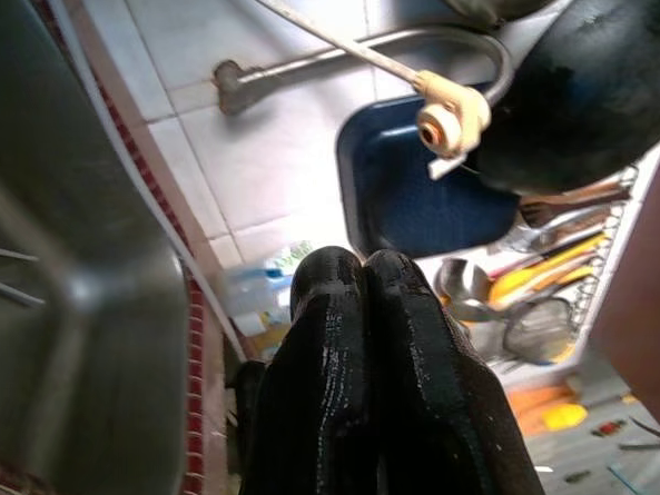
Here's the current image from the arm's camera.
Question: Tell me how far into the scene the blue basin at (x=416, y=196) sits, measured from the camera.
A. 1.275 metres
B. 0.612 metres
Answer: B. 0.612 metres

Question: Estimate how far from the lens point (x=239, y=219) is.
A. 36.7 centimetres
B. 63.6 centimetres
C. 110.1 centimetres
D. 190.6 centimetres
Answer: B. 63.6 centimetres

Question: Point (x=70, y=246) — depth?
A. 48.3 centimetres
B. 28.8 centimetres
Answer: A. 48.3 centimetres

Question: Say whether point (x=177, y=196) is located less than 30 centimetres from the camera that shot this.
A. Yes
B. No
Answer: B. No

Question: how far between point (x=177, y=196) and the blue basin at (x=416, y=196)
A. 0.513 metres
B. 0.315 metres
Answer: B. 0.315 metres

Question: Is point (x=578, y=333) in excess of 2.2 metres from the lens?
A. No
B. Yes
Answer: A. No

